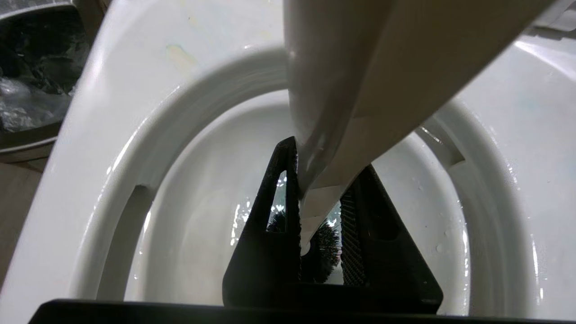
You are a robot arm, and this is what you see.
* **nearer item, the spot at pixel (194,215) vs the spot at pixel (519,78):** the spot at pixel (519,78)
* **the spot at pixel (168,72) depth value:** 214 mm
* **range to the spot at pixel (126,258):** 221 mm
* **farther from viewpoint the spot at pixel (89,159) vs the spot at pixel (203,153):** the spot at pixel (203,153)
* **the spot at pixel (460,207) z distance from camera:** 259 mm
* **range the spot at pixel (126,258) to the spot at pixel (460,207):** 284 mm
